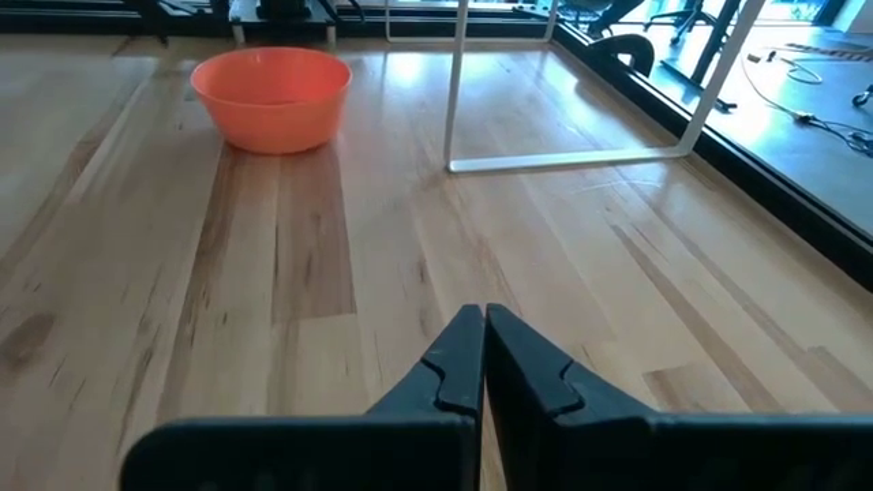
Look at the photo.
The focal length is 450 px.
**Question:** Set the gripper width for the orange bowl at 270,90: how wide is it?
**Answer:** roughly 9.7 centimetres

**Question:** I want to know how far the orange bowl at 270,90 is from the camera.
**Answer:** I'd estimate 39.6 centimetres.

